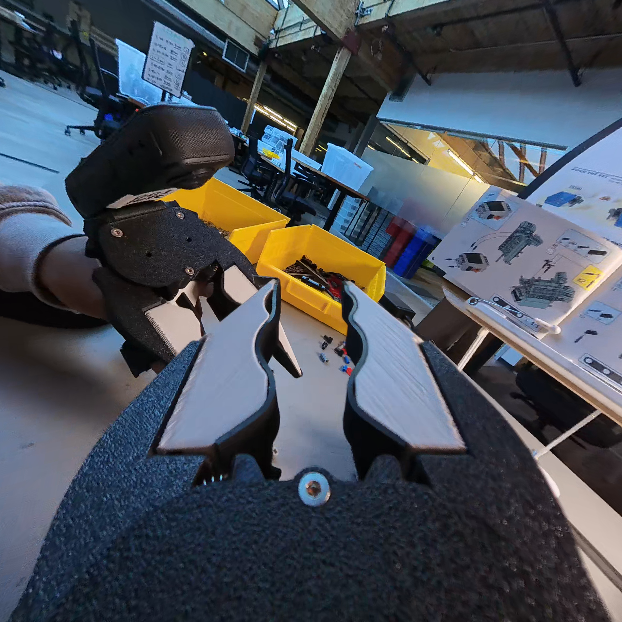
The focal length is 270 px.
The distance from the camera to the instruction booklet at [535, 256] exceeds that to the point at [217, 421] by 0.9 feet.
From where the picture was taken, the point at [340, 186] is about 10.8 feet away.
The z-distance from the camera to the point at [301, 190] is 10.8 feet.
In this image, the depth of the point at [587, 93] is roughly 10.0 feet.
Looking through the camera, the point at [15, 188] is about 0.7 feet away.
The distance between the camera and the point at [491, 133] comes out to 12.7 feet.
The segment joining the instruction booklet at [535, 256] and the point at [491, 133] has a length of 15.9 feet.
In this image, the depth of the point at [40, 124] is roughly 9.8 feet.
